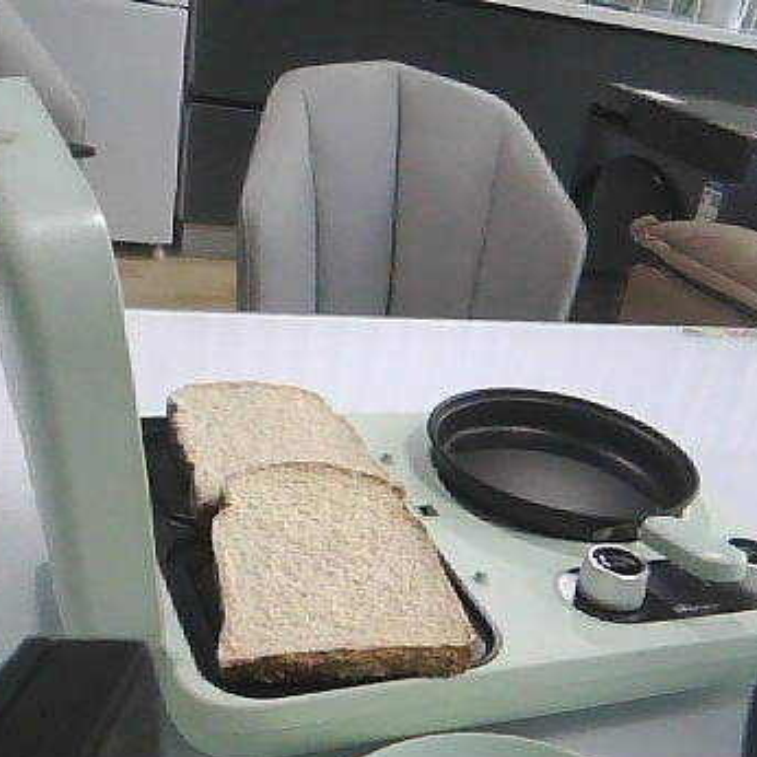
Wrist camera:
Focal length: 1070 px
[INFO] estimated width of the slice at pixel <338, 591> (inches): 4.0
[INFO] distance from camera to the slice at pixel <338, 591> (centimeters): 46.8
